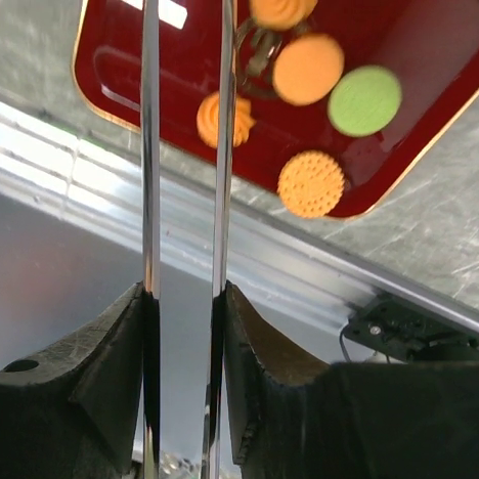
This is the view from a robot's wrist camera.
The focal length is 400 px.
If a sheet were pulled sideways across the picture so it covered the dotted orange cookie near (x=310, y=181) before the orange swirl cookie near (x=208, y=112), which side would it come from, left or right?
right

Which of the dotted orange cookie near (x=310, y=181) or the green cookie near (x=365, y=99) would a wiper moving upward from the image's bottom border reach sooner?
the dotted orange cookie

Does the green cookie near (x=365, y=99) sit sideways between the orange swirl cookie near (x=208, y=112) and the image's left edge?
no

